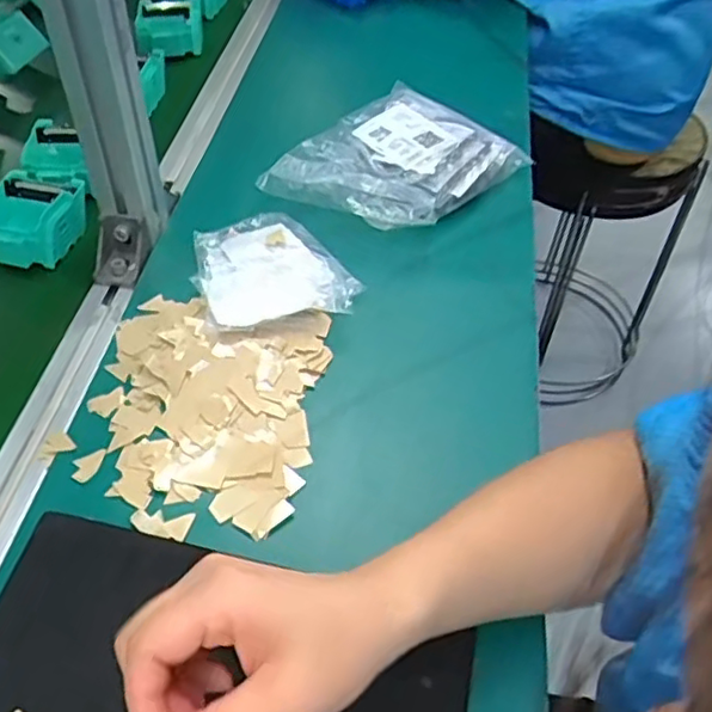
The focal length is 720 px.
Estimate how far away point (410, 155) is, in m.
0.60
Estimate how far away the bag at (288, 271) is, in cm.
55.7
